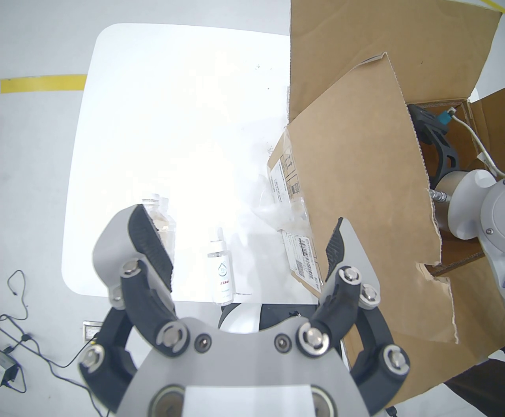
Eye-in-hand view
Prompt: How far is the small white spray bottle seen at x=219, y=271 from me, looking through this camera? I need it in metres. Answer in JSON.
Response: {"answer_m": 0.336}

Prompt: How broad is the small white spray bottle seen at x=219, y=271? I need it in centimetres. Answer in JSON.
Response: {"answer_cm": 4.3}

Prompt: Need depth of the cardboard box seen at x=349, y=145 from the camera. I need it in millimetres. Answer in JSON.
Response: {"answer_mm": 173}

